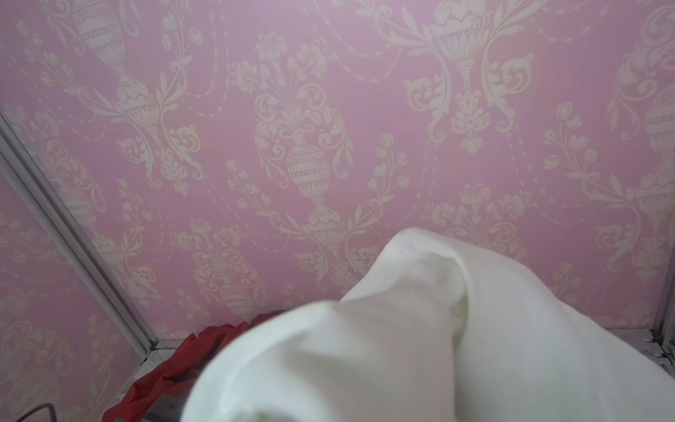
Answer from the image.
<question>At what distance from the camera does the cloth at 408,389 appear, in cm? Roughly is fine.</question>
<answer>9</answer>
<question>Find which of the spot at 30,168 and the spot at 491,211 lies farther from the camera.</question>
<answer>spot at 30,168</answer>
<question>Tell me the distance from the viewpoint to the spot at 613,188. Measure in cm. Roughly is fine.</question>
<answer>46</answer>
